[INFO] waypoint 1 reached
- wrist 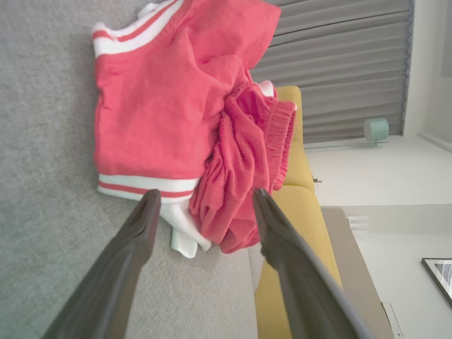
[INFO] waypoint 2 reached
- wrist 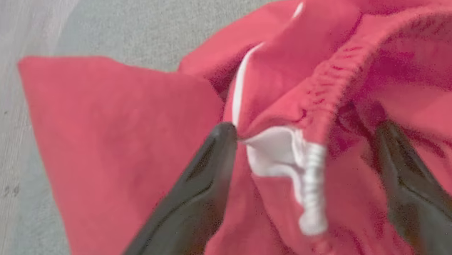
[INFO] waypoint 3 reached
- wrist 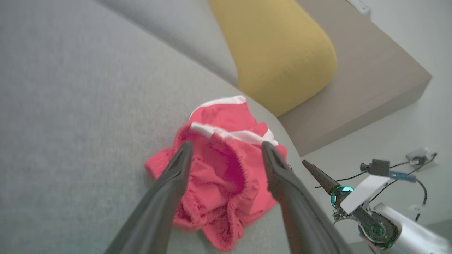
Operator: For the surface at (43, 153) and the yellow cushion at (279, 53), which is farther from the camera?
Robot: the yellow cushion at (279, 53)
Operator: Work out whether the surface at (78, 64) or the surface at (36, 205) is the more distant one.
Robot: The surface at (78, 64) is deeper.
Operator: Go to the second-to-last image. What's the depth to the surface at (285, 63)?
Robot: Maybe 11.6 centimetres.
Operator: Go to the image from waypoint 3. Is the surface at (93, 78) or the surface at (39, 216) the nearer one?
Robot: Going with the surface at (39, 216).
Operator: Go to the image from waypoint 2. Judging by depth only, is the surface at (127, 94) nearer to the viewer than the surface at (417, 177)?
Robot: Nope
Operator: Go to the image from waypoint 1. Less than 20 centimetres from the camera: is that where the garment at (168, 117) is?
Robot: Yep
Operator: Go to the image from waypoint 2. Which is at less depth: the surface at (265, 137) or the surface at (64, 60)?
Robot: The surface at (265, 137), it seems.
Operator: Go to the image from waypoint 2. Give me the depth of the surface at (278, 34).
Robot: It's about 11.4 centimetres away.
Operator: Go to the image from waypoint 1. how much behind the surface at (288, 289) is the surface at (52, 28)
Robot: By about 3.8 centimetres.
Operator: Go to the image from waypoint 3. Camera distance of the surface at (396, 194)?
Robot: 75.4 centimetres, roughly.
